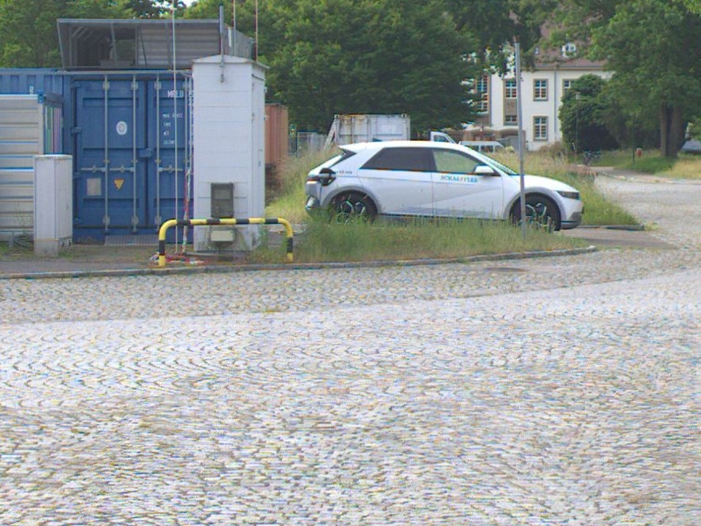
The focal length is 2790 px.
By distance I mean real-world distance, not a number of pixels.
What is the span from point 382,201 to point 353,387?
1068 inches

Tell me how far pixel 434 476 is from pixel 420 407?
3.34m

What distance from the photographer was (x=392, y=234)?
37.8m

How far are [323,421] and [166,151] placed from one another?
83.3ft

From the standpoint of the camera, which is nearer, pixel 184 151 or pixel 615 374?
pixel 615 374

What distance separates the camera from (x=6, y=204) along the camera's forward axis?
128ft

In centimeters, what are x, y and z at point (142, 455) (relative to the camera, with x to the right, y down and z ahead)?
(-105, 96, 1412)

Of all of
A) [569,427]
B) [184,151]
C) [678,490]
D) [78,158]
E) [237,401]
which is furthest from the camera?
[184,151]

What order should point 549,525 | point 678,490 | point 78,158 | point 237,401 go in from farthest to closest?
point 78,158 > point 237,401 > point 678,490 > point 549,525

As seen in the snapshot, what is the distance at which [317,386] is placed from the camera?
18622mm

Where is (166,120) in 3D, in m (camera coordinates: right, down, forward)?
(-2.73, -2.11, 41.36)

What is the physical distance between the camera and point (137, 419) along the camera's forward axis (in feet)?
52.2

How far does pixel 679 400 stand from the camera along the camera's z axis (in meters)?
18.1

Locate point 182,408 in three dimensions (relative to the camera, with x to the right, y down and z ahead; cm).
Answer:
(-100, 86, 1668)

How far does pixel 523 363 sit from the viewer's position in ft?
68.4

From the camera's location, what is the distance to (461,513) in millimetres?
12274

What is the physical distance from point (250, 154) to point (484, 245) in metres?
4.04

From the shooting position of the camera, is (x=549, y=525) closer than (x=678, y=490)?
Yes

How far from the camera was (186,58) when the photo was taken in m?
41.6

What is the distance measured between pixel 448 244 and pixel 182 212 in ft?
15.1

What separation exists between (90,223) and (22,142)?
2092 millimetres

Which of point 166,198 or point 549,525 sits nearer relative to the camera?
point 549,525

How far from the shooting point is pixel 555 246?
40.2 meters
